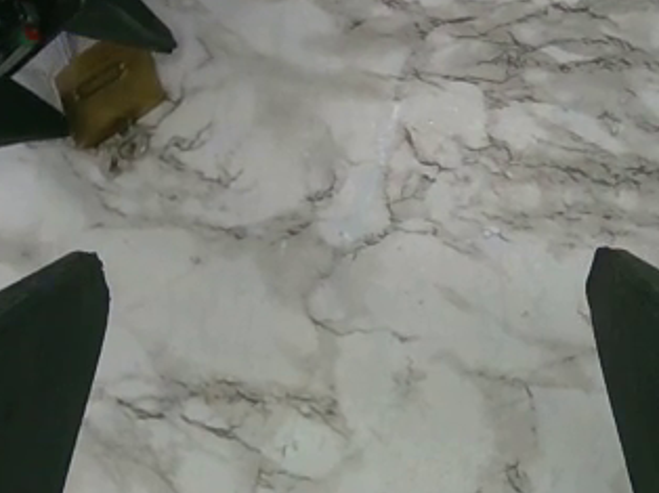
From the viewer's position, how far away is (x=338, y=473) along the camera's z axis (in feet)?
1.26

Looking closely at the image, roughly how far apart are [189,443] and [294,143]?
6.15 inches

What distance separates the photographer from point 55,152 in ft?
1.55

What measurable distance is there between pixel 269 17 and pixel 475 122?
0.408 feet

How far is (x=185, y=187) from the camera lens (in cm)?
43.1

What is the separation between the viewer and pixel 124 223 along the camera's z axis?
44.7 cm

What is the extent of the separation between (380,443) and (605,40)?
0.20 meters

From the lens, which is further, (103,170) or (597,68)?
(103,170)

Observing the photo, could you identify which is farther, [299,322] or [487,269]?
[299,322]

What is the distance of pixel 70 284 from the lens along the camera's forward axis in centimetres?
13.6

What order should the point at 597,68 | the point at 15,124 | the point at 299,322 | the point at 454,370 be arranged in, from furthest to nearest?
the point at 15,124, the point at 299,322, the point at 454,370, the point at 597,68

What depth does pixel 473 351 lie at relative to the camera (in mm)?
358

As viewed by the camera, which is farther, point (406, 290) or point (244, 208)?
point (244, 208)

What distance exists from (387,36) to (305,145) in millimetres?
66

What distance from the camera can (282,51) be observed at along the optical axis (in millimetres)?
409

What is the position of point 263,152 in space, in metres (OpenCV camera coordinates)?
(-0.033, -0.047, 0.411)

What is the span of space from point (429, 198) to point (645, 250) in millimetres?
96

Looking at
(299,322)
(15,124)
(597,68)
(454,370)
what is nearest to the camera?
(597,68)

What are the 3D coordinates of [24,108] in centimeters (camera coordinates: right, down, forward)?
(-16.2, -7.4, 44.2)

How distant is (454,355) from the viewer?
362mm

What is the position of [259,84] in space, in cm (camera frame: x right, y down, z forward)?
(-3.5, -8.2, 41.4)

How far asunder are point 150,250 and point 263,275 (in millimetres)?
70

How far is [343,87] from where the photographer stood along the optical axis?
0.39m
